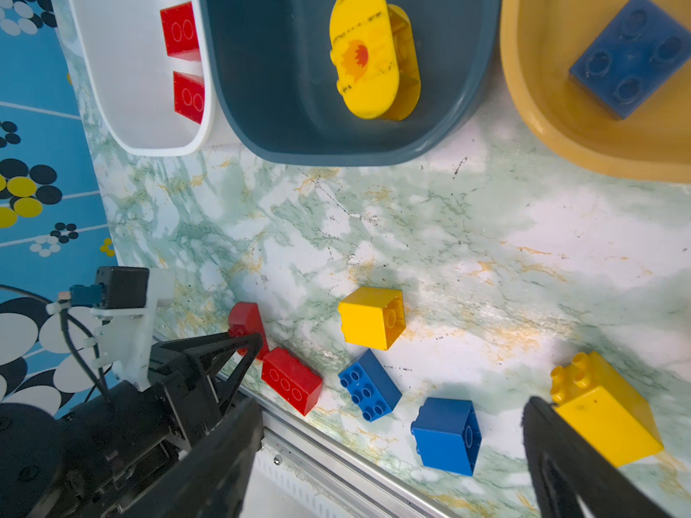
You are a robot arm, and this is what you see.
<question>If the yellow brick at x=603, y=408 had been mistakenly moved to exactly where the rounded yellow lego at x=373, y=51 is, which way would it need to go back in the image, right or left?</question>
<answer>Right.</answer>
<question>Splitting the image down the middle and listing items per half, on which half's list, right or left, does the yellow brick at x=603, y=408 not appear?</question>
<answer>Left.</answer>
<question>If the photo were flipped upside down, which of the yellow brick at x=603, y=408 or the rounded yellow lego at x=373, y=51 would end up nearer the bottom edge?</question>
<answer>The rounded yellow lego.</answer>
